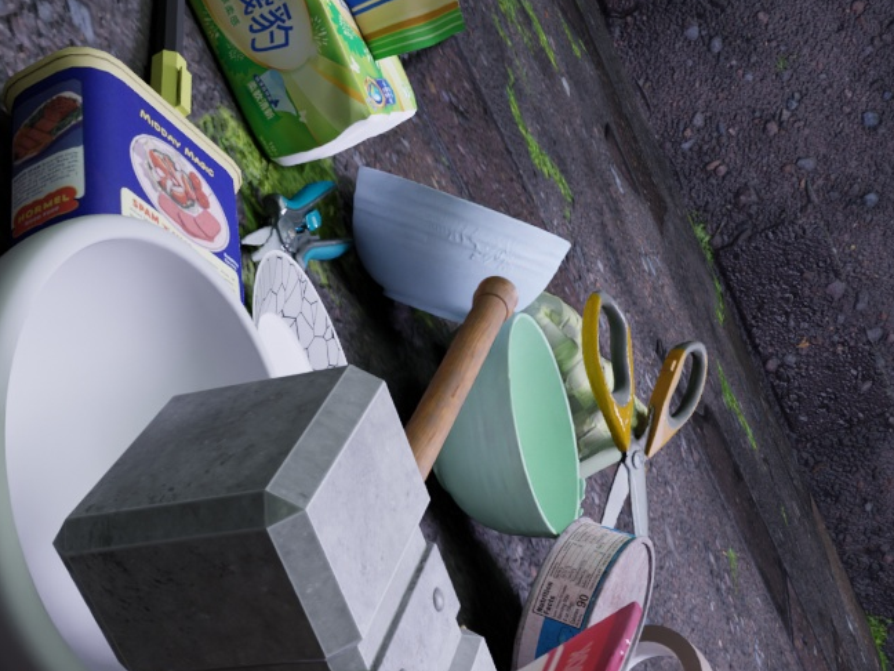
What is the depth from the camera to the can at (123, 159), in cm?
54.7
